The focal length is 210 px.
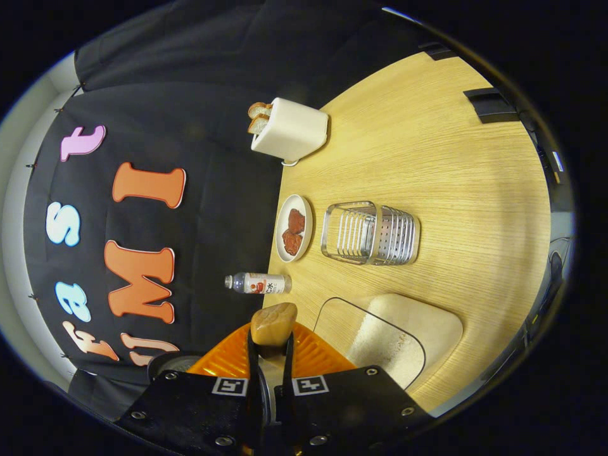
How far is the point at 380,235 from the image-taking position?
21.6cm

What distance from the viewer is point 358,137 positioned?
36.3 cm

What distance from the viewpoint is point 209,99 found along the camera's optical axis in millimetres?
621

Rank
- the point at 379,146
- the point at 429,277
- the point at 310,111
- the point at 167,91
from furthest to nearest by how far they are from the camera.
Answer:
1. the point at 167,91
2. the point at 310,111
3. the point at 379,146
4. the point at 429,277

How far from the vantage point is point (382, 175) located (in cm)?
31.1

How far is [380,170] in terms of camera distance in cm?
31.3

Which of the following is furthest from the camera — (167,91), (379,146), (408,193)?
(167,91)

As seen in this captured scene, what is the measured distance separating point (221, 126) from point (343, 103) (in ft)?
1.653

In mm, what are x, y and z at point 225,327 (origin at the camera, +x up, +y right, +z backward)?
(-485, -316, -734)

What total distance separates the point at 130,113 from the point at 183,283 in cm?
85.2

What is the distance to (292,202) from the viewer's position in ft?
1.949

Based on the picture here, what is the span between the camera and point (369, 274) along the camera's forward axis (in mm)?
319

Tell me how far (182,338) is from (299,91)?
129.6 centimetres

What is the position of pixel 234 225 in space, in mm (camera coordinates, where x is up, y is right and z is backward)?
(12, -252, -720)

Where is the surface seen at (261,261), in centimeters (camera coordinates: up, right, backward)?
(-15.1, -16.2, -78.0)

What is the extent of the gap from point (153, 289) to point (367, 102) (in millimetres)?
927

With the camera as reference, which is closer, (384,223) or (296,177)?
(384,223)

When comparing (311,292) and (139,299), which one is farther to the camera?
(139,299)

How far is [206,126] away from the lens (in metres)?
0.634

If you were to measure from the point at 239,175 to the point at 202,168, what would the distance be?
140 mm

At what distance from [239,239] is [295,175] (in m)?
0.333

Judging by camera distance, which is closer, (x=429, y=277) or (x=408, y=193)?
(x=429, y=277)

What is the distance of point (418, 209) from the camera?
9.65 inches
